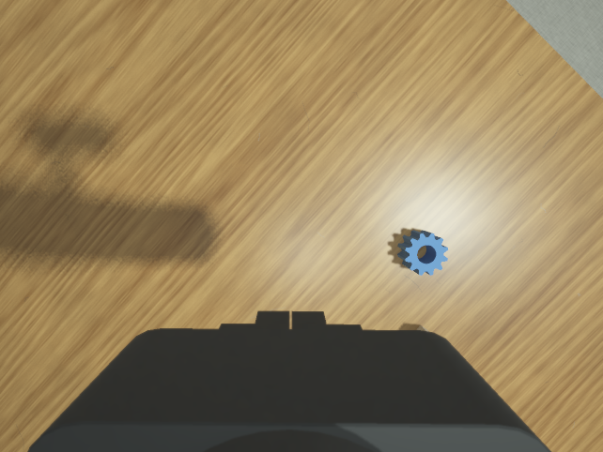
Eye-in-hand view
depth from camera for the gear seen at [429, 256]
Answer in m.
0.295

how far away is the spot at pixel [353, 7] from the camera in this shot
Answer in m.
0.279

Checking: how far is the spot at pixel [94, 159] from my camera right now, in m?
0.284

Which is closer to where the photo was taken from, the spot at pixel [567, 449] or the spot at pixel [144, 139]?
spot at pixel [144, 139]

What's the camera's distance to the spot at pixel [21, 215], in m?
0.287

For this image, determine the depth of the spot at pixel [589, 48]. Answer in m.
1.183

